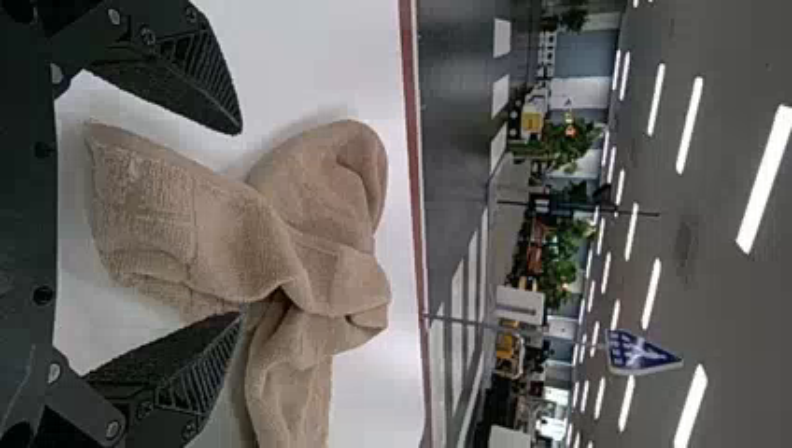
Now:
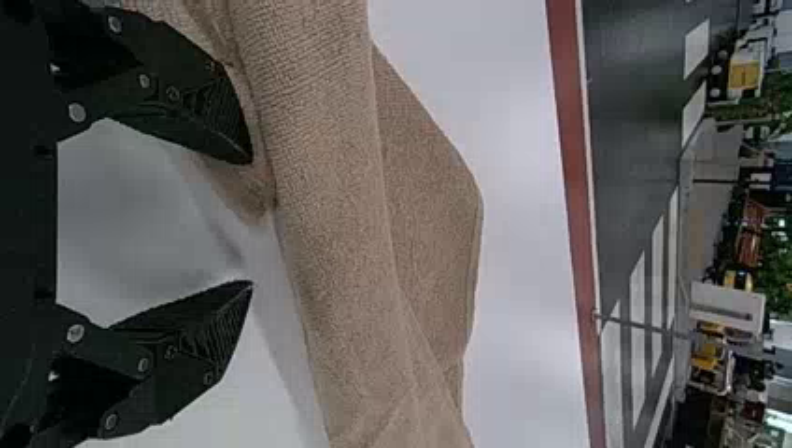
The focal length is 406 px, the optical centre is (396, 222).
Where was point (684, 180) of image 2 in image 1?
[491, 201]
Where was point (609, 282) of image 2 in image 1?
[436, 287]
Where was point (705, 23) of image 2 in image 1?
[506, 77]
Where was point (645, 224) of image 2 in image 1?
[463, 237]
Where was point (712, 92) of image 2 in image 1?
[511, 132]
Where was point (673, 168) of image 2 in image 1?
[483, 190]
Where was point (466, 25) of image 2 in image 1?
[348, 36]
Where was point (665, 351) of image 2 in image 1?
[477, 347]
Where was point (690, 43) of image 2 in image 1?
[496, 91]
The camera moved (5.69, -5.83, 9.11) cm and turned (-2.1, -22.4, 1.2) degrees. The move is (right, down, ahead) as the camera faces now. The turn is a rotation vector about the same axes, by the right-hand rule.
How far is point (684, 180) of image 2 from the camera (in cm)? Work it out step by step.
In image 1: (491, 201)
Lens distortion: small
Corrected for the turn = (491, 201) rotated by (2.1, 22.4, -1.2) degrees = (686, 176)
Parallax in y = 176 - 180 = -4 px, too small to triangulate
Estimated depth ~ 573.7 cm
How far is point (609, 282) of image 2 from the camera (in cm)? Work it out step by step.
In image 1: (436, 287)
Lens distortion: small
Corrected for the turn = (436, 287) rotated by (2.1, 22.4, -1.2) degrees = (613, 276)
Parallax in y = 276 - 282 = -6 px, too small to triangulate
Estimated depth ~ 360.8 cm
